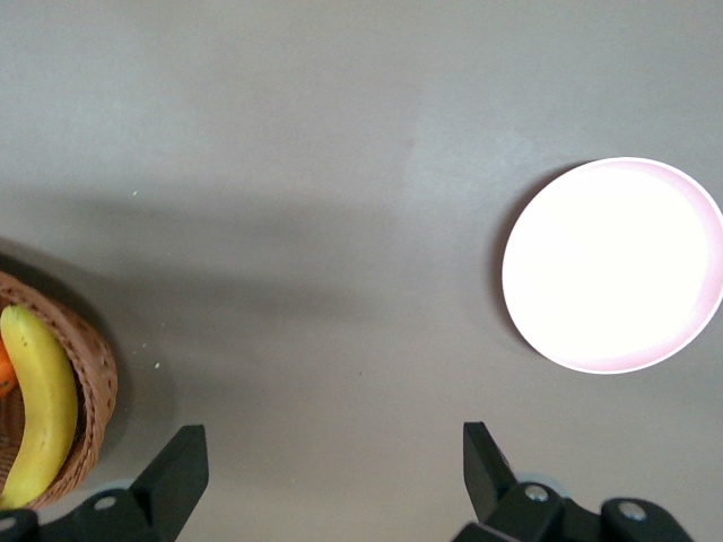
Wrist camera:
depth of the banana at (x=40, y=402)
Somewhere near 16.2 inches.

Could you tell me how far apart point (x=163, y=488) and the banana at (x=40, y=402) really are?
They're about 15.6 inches apart.

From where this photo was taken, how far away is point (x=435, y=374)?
Estimated at 17.4 inches.

